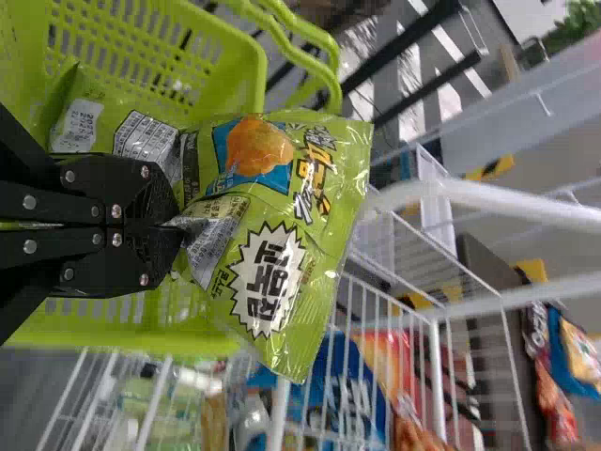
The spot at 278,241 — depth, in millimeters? Approximately 165 millimeters.
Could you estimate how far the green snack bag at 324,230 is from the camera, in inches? 7.2 inches or so.
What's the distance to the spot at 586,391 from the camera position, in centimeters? Somewhere near 123.5 centimeters.
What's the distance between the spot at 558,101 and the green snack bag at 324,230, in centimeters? Roughly 208.1 centimeters.
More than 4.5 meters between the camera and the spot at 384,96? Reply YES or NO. NO
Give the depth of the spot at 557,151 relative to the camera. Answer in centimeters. 168.6 centimeters from the camera.
